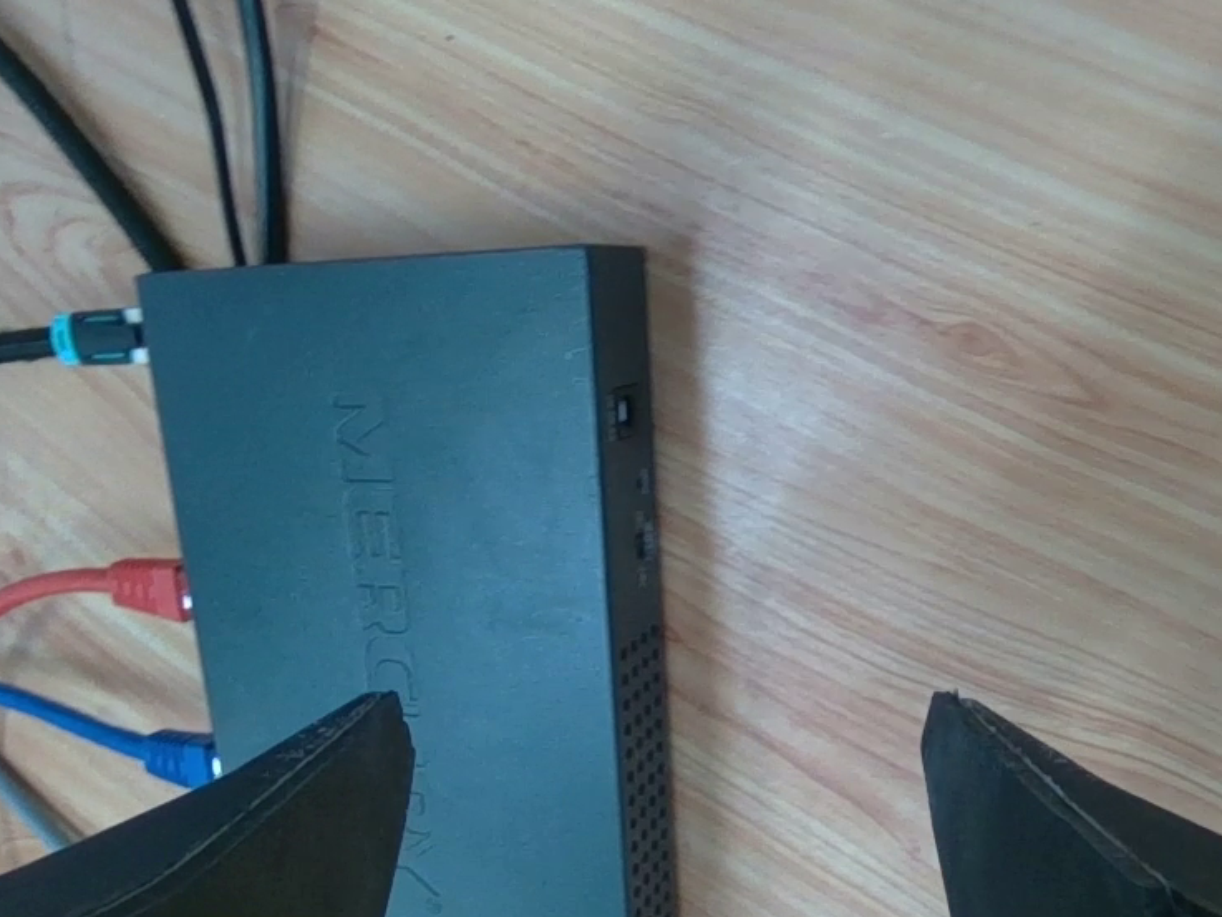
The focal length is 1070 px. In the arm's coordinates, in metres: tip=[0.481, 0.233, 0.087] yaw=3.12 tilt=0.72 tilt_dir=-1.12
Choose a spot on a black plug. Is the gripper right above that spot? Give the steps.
Black plug: at (95, 337)
Spot straight below the gripper: (792, 604)
Gap right in the image: about -0.149 m
Gap up in the image: about 0.052 m
Image right, in the arm's axes = (cos(yaw), sin(yaw)) = (cos(3.12), sin(3.12)) = (-1.000, 0.022)
Image up, in the arm's axes = (-sin(yaw), cos(yaw)) = (-0.022, -1.000)
Move = gap right * image right + gap up * image up = -0.149 * (-1.000, 0.022) + 0.052 * (-0.022, -1.000) = (0.148, -0.055) m
Goal = tip + move = (0.481, 0.233) + (0.148, -0.055) = (0.629, 0.178) m
Distance to move = sqrt(0.148^2 + (-0.055)^2) = 0.158 m
Lined up (within 0.02 m)? 0.158 >= 0.02, so no
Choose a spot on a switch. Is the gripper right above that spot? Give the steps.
Switch: at (393, 597)
Spot straight below the gripper: (792, 604)
Gap right in the image: about -0.073 m
Gap up in the image: about 0.001 m
Image right, in the arm's axes = (cos(yaw), sin(yaw)) = (cos(3.12), sin(3.12)) = (-1.000, 0.022)
Image up, in the arm's axes = (-sin(yaw), cos(yaw)) = (-0.022, -1.000)
Move = gap right * image right + gap up * image up = -0.073 * (-1.000, 0.022) + 0.001 * (-0.022, -1.000) = (0.073, -0.003) m
Goal = tip + move = (0.481, 0.233) + (0.073, -0.003) = (0.554, 0.230) m
Distance to move = sqrt(0.073^2 + (-0.003)^2) = 0.073 m
Lined up (within 0.02 m)? 0.073 >= 0.02, so no
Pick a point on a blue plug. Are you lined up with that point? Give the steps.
Blue plug: at (181, 747)
Spot straight below the gripper: (792, 604)
Gap right in the image: about -0.148 m
Gap up in the image: about -0.045 m
Image right, in the arm's axes = (cos(yaw), sin(yaw)) = (cos(3.12), sin(3.12)) = (-1.000, 0.022)
Image up, in the arm's axes = (-sin(yaw), cos(yaw)) = (-0.022, -1.000)
Move = gap right * image right + gap up * image up = -0.148 * (-1.000, 0.022) + (-0.045) * (-0.022, -1.000) = (0.149, 0.042) m
Goal = tip + move = (0.481, 0.233) + (0.149, 0.042) = (0.630, 0.275) m
Distance to move = sqrt(0.149^2 + 0.042^2) = 0.155 m
Lined up (within 0.02 m)? 0.155 >= 0.02, so no
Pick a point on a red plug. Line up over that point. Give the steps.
Red plug: at (150, 589)
Spot straight below the gripper: (792, 604)
Gap right in the image: about -0.148 m
Gap up in the image: about -0.005 m
Image right, in the arm's axes = (cos(yaw), sin(yaw)) = (cos(3.12), sin(3.12)) = (-1.000, 0.022)
Image up, in the arm's axes = (-sin(yaw), cos(yaw)) = (-0.022, -1.000)
Move = gap right * image right + gap up * image up = -0.148 * (-1.000, 0.022) + (-0.005) * (-0.022, -1.000) = (0.148, 0.002) m
Goal = tip + move = (0.481, 0.233) + (0.148, 0.002) = (0.629, 0.235) m
Distance to move = sqrt(0.148^2 + 0.002^2) = 0.148 m
Lined up already (within 0.02 m)? 0.148 >= 0.02, so no
